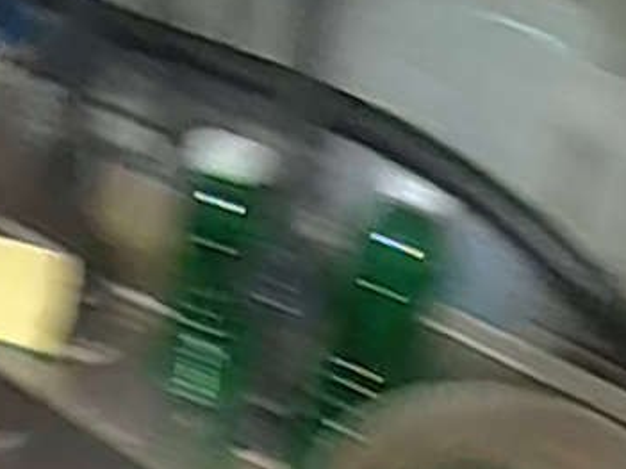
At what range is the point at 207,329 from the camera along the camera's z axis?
79.0cm

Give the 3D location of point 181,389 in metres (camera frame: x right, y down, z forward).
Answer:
(-0.084, 0.099, 0.808)

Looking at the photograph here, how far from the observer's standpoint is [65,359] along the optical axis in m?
0.833

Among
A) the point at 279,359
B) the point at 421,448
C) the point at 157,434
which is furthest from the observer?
the point at 157,434

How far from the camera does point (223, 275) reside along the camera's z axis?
766 millimetres

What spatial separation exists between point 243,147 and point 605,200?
203mm

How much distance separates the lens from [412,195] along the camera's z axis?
69.2 centimetres

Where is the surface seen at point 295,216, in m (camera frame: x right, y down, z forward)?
(-0.010, -0.010, 0.722)

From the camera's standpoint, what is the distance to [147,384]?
2.693ft

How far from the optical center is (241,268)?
0.757 metres

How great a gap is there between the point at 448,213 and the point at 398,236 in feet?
0.101

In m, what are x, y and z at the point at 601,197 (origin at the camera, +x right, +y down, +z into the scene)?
(0.158, -0.020, 0.714)

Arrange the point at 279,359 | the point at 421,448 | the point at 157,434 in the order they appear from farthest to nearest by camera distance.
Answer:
the point at 157,434 > the point at 279,359 > the point at 421,448

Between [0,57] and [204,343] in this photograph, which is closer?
[204,343]

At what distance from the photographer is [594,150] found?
2.352 ft

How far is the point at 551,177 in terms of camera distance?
2.390ft

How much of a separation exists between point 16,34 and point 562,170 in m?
0.397

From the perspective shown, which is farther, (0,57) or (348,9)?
(0,57)

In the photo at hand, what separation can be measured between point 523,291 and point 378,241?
0.082 m

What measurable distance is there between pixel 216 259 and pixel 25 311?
0.148 metres

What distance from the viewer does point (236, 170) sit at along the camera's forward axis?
2.393ft

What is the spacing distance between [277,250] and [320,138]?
79 millimetres
